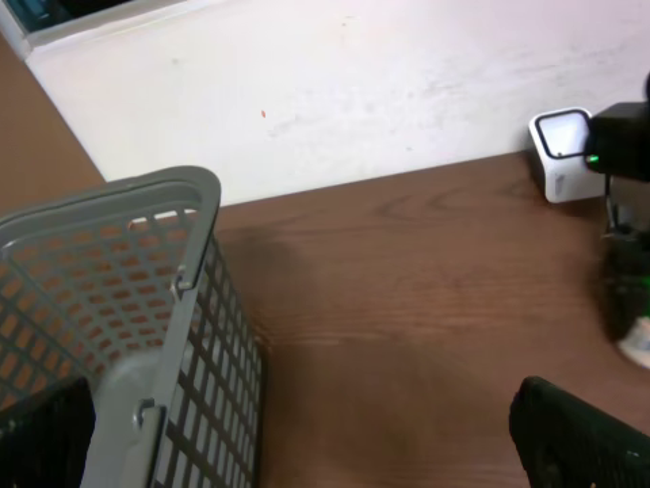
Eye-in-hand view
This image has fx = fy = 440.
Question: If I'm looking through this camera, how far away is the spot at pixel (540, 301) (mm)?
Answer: 553 millimeters.

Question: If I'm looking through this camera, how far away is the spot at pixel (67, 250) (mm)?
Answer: 469 millimeters.

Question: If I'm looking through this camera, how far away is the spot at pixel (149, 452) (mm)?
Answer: 220 millimeters.

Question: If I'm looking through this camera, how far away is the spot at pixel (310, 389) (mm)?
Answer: 533 millimeters.

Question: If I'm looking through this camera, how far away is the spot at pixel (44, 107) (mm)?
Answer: 682 millimeters.

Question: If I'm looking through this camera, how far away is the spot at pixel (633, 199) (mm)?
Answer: 473 millimeters.

